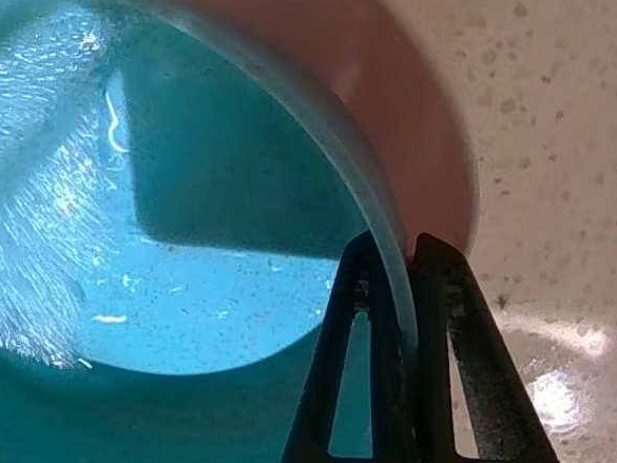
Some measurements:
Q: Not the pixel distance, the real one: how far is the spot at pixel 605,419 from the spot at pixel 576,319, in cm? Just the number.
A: 4.1
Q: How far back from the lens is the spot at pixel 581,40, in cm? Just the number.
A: 17.9
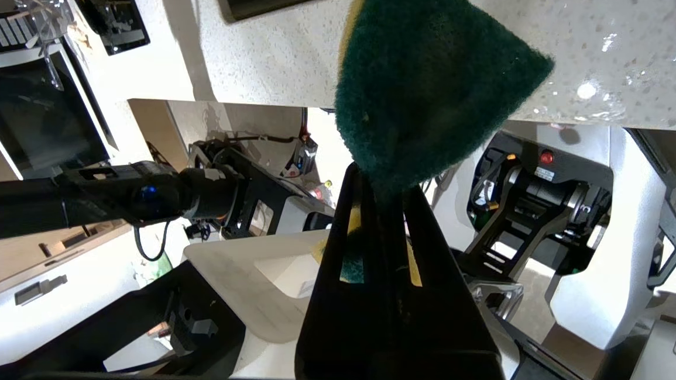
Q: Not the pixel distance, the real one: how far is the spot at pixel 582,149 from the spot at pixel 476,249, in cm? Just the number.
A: 30.0
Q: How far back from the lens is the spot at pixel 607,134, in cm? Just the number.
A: 74.8
